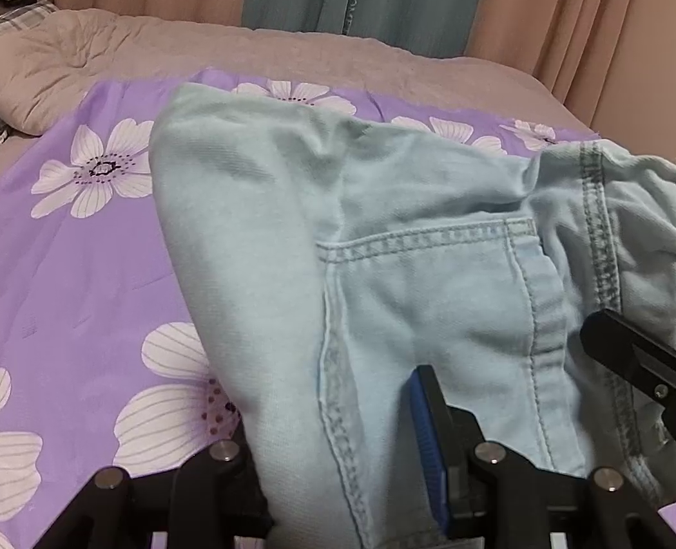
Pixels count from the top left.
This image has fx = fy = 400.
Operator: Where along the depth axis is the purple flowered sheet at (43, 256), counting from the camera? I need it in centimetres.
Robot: 38.1 centimetres
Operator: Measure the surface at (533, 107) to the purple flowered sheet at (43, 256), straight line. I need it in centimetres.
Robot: 121.9 centimetres
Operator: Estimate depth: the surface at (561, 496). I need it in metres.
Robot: 0.062 metres
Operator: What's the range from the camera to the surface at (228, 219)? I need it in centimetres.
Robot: 11.0 centimetres
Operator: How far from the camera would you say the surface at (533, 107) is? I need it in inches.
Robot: 39.6 inches
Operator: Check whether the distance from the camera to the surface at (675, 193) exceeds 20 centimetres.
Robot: nope
